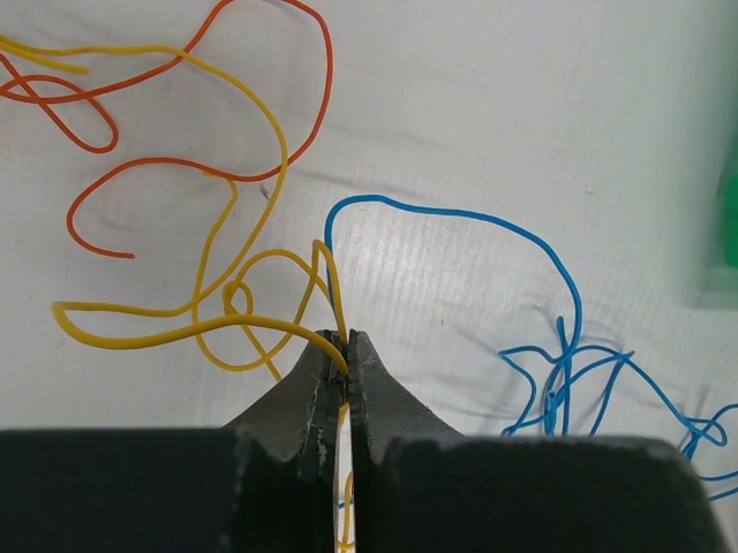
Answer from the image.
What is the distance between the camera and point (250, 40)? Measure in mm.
around 180 mm
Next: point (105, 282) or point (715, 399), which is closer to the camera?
point (105, 282)
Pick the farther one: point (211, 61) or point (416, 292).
point (416, 292)
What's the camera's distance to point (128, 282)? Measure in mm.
around 184 mm
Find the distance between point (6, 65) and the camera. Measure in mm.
around 164 mm
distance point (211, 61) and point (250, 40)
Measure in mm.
around 16 mm
